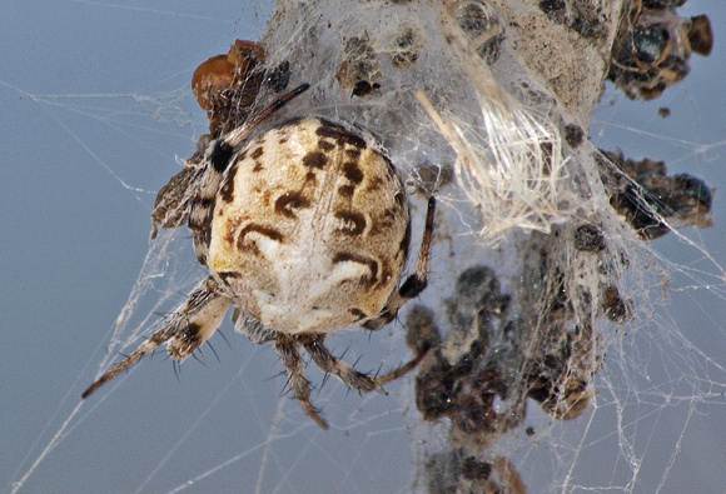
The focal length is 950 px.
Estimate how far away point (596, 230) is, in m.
0.033
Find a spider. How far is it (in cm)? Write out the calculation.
Position in the image: (292, 247)
Edges: (86, 397), (364, 139)
Span in the image = sqrt((364 - 86)**2 + (397 - 139)**2) = 379 px
Physical span ~ 1.1 cm
Depth = focal length * physical span / span in the image = 950 * 1.1 / 379 = 2.8 cm
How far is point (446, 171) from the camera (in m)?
0.034
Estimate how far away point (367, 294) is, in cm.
2.9
